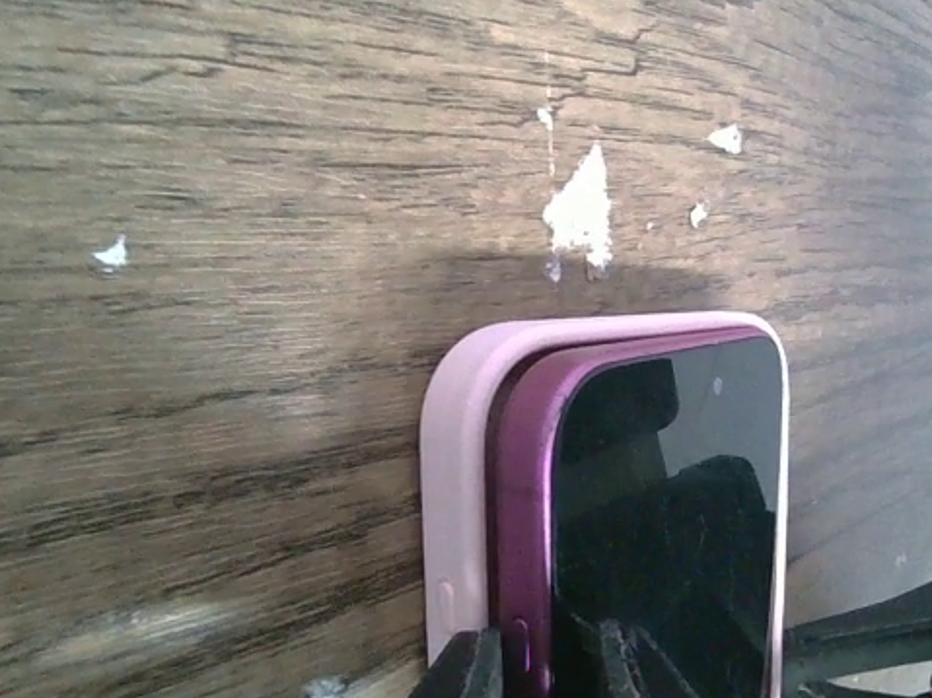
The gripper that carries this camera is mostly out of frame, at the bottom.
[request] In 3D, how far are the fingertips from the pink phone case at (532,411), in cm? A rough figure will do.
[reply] It measures 3 centimetres.
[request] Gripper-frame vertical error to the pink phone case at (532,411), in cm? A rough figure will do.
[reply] The gripper should go 3 centimetres up.
